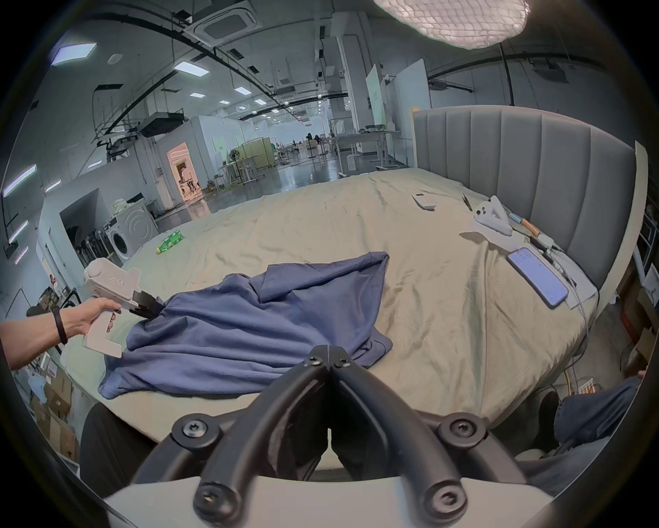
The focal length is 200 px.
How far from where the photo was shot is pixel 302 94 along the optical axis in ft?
16.879

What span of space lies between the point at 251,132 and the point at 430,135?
726.5 centimetres

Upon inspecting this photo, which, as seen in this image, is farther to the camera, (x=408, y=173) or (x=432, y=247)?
(x=408, y=173)

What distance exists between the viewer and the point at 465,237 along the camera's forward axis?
0.396 meters

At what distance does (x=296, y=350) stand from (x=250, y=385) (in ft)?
0.267

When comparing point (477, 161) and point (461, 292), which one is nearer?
point (461, 292)

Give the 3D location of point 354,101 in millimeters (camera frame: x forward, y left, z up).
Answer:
(4285, -693, 4657)

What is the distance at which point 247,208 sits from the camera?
3.048 ft

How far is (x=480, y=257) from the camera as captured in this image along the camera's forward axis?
0.325 meters

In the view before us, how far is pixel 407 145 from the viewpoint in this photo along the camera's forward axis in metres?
2.912

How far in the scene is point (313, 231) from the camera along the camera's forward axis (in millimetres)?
548

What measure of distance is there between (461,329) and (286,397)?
0.269 metres

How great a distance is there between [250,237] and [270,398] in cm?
61.3

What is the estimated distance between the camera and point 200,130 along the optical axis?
464.3 centimetres

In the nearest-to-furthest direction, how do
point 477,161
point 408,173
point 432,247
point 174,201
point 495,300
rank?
point 495,300
point 432,247
point 477,161
point 408,173
point 174,201

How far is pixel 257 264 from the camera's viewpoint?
1.517 feet

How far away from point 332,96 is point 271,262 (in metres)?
7.432

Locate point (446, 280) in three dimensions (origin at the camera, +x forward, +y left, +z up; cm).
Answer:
(31.1, -21.0, -3.0)

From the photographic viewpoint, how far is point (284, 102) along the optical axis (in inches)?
207.76

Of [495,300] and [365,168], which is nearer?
[495,300]

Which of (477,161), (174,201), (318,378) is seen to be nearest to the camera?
(318,378)

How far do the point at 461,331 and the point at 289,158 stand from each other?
7033 mm

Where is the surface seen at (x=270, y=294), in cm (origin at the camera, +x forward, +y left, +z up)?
(32.7, 10.4, -5.3)
